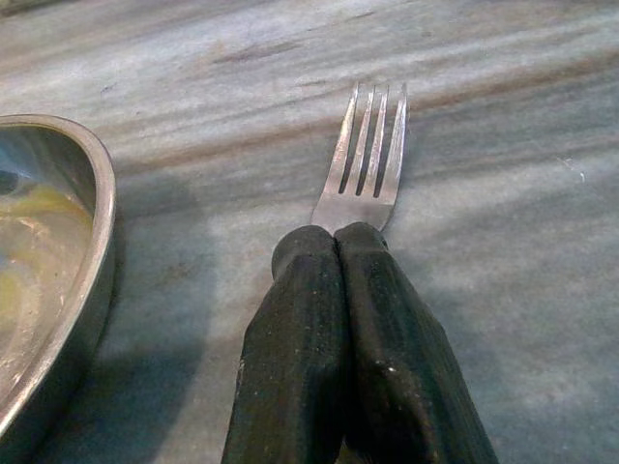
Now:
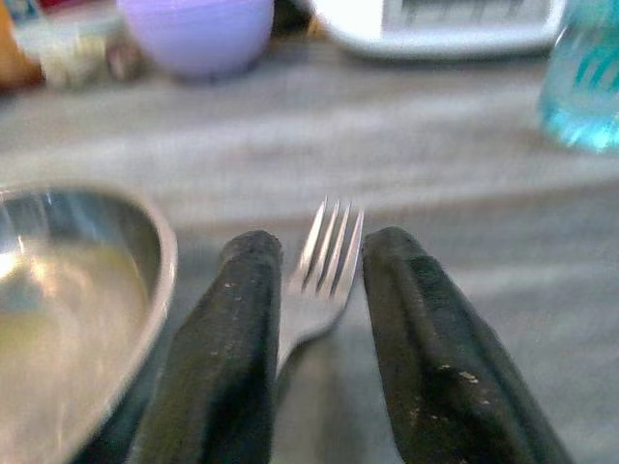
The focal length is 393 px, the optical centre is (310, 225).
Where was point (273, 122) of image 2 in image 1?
[243, 17]
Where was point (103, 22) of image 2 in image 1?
out of view
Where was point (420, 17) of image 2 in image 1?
out of view
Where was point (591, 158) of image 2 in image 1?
out of view
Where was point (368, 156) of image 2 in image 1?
[356, 44]
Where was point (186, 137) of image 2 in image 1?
[144, 50]
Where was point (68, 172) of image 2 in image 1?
[17, 108]
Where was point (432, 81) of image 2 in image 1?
out of view
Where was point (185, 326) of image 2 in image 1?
on the gripper
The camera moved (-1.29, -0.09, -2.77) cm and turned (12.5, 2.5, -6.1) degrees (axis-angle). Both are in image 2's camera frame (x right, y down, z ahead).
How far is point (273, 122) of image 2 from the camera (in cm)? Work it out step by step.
Same point in image 1: (243, 17)
Lens distortion: small
Without the rotation = (243, 17) rotated by (-12.5, -2.5, 6.1) degrees = (248, 110)
Parallax in x = 248 - 273 = -25 px
Pixels from centre = 248 - 310 = -62 px
Depth = (focal length * move right - pixels from centre * move ahead) / parallax = (393 * (-1.29) - (-62) * (-2.77)) / (-25) = (-506.97 - 171.74) / (-25) = -678.71 / (-25) = 27.1 cm
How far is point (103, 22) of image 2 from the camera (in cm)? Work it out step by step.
Same point in image 1: out of view, so can't triangulate
Depth by eye: about 36.3 cm
